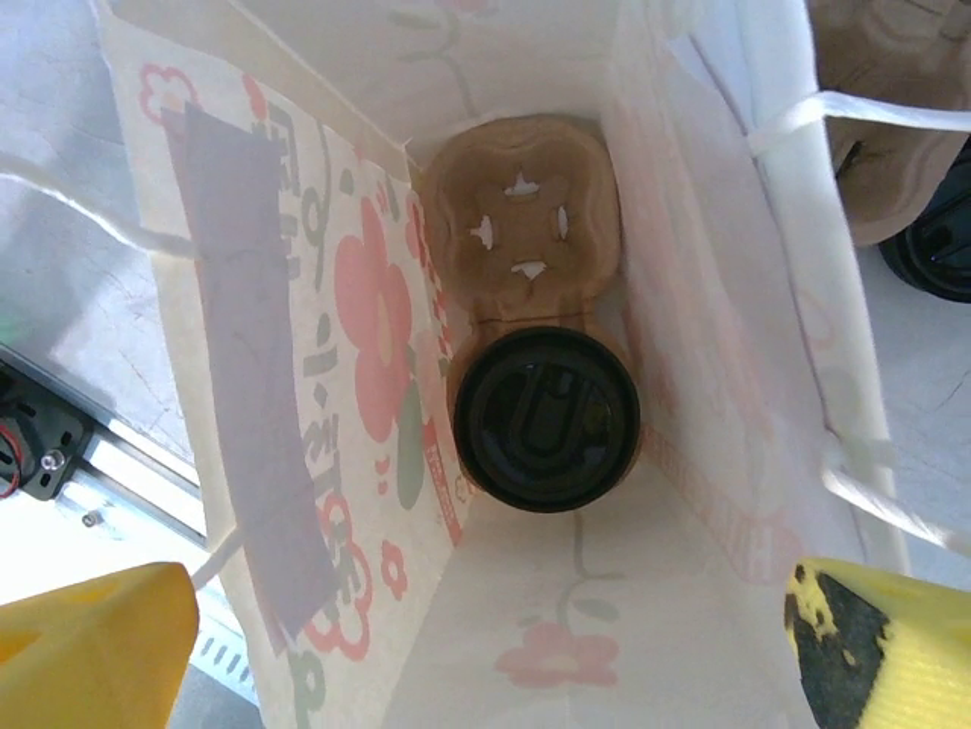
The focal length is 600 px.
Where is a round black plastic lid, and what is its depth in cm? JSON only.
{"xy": [549, 419], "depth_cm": 27.4}
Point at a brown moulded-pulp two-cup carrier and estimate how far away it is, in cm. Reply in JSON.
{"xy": [521, 228], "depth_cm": 37.1}
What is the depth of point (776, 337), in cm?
14.0
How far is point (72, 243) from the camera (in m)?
0.40
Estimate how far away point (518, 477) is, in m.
0.28
